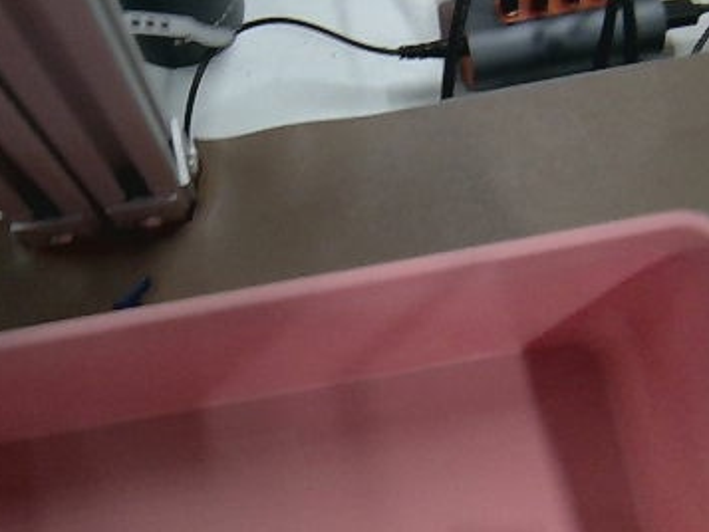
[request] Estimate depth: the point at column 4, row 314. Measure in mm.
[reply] ~334 millimeters.
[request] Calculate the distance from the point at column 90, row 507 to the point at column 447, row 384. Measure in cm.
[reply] ~13.4 centimeters.
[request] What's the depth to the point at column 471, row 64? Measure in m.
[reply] ~0.451 meters.
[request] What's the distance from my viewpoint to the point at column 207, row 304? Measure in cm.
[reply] ~23.1 centimeters.
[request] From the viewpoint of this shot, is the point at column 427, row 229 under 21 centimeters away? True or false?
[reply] False.
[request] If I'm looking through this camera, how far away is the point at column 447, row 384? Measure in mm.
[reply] ~327 millimeters.
